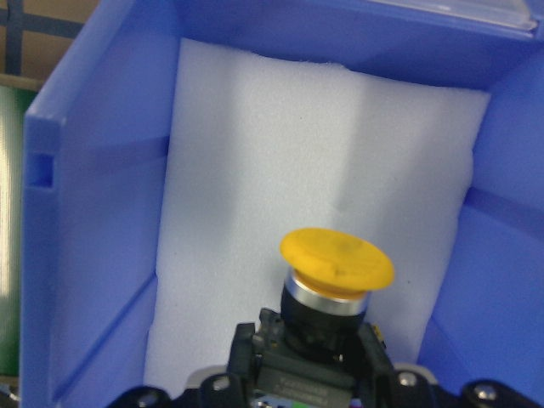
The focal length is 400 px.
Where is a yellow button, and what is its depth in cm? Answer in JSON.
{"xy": [337, 263], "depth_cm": 14.7}
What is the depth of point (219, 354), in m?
0.250
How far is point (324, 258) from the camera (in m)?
0.149
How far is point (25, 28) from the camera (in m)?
0.239
